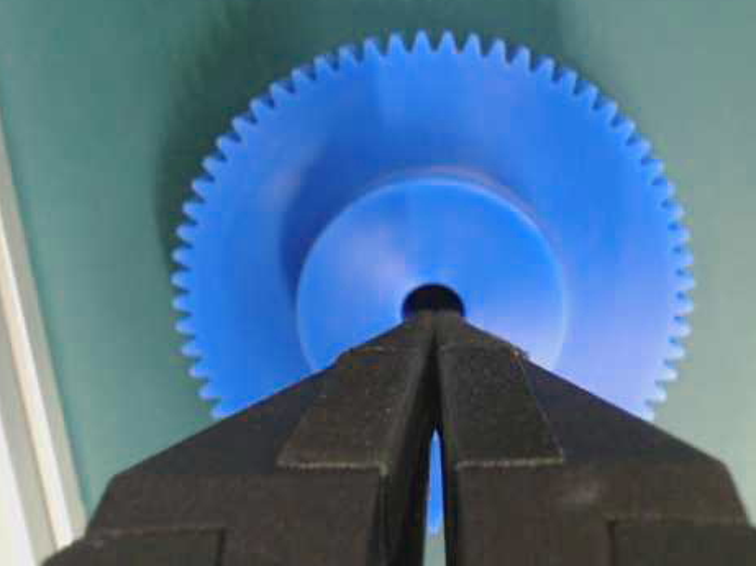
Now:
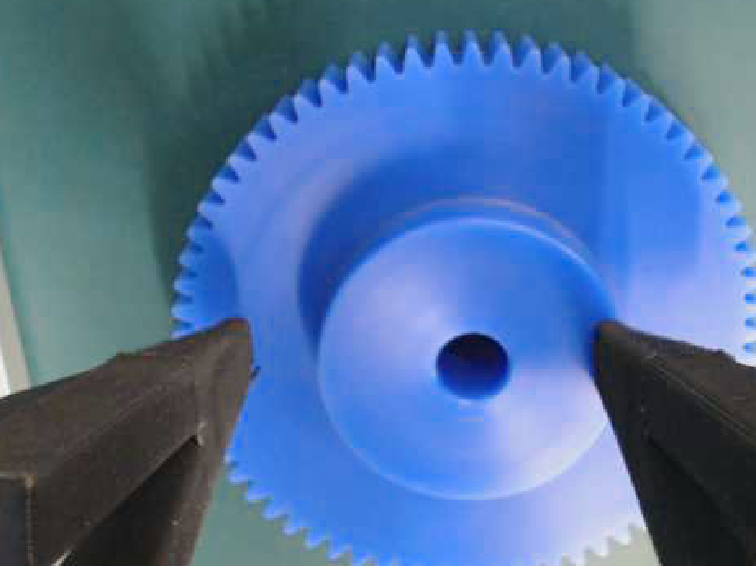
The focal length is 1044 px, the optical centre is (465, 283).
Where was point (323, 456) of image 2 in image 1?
hidden
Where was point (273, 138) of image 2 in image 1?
[254, 122]
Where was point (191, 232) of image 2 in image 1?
[186, 208]
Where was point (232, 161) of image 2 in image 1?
[219, 143]
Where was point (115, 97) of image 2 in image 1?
[122, 98]
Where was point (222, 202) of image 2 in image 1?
[212, 179]
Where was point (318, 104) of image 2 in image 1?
[292, 91]
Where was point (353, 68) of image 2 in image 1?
[321, 59]
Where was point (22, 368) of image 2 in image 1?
[43, 340]
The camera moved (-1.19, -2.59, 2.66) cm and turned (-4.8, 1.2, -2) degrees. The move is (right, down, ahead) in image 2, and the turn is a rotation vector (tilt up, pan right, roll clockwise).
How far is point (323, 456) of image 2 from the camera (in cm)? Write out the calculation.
Match in image 1: hidden, so can't triangulate
Estimated depth ~ 18.1 cm
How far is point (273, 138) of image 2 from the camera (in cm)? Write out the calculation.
Match in image 1: (254, 122)
Lens distortion: small
With the camera's turn undone = (254, 122) rotated by (4.8, -1.2, 2) degrees = (235, 22)
Shift in y = 22 - 138 = -116 px
Pixels from centre = 22 - 283 = -261 px
Depth = (focal length * move down - pixels from centre * move ahead) / shift = (1044 * (-2.59) - (-261) * 2.66) / (-116) = (-2703.96 - (-694.26)) / (-116) = -2009.7 / (-116) = 17.3 cm
